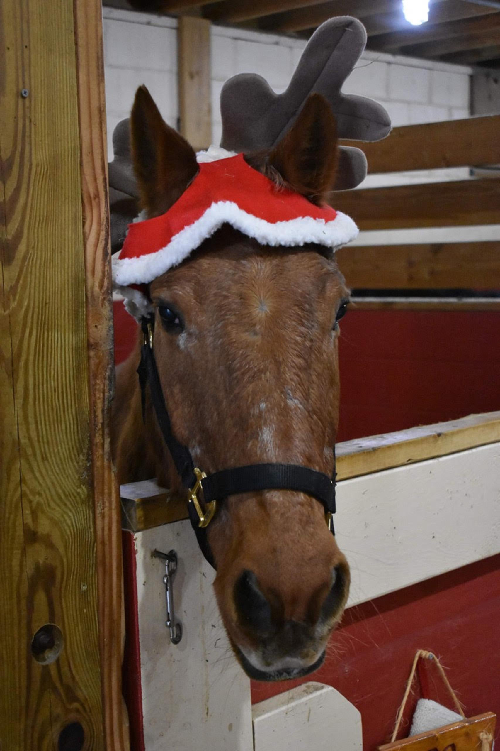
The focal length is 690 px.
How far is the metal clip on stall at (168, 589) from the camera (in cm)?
121.5
